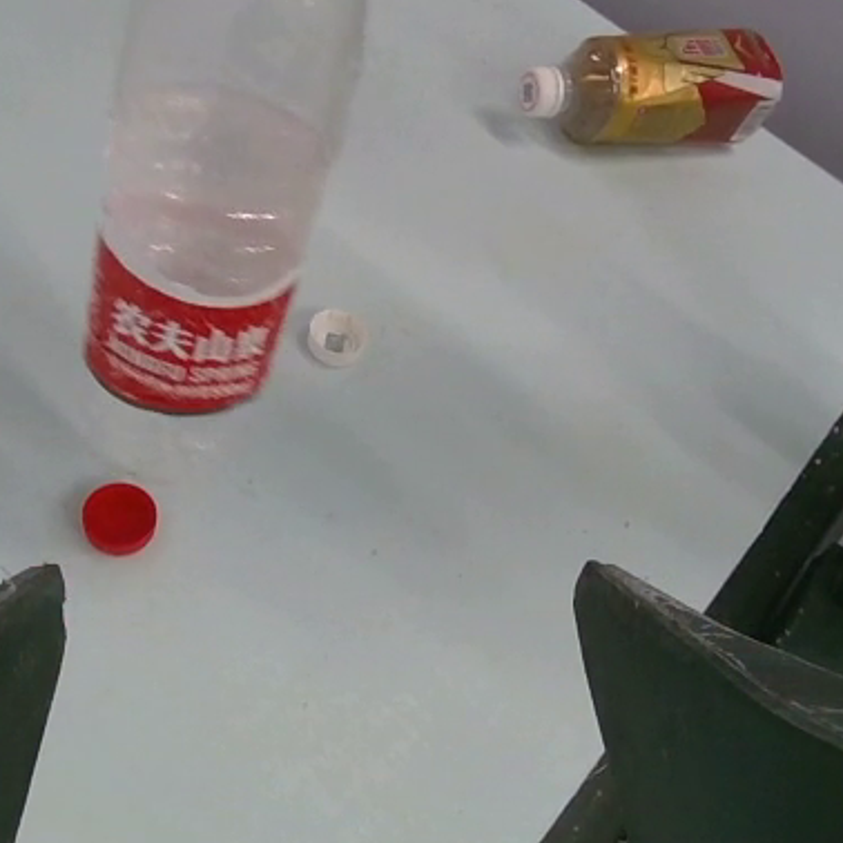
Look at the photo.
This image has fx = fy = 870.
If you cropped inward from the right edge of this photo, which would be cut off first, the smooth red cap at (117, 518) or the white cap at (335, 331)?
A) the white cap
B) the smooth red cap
A
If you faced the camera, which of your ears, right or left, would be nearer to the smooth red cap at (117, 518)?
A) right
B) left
A
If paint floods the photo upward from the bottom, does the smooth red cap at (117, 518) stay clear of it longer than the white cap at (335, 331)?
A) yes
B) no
B
